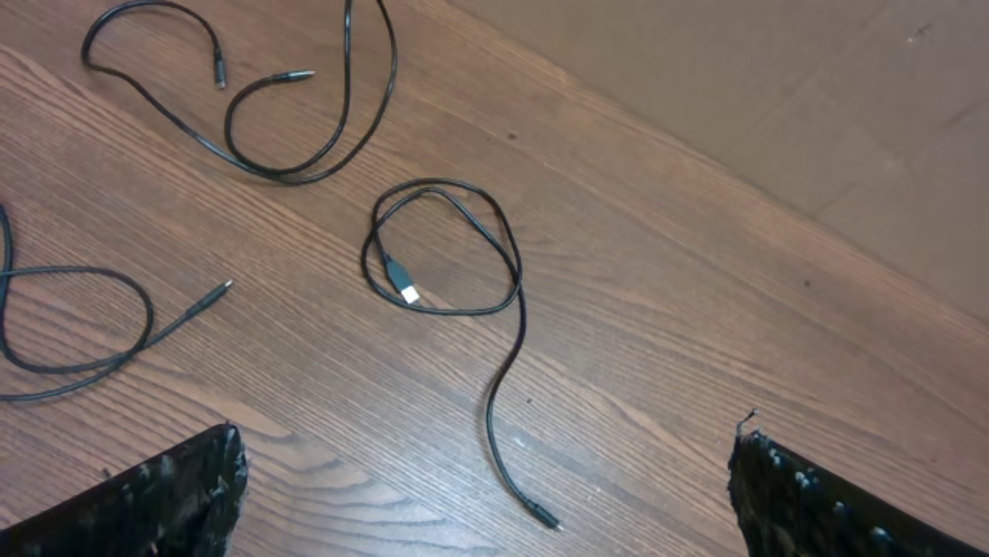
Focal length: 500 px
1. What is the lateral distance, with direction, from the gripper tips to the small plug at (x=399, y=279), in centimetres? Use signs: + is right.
-8.7
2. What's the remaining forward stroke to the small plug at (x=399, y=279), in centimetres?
33.7
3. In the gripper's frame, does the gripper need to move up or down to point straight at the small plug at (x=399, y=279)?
down
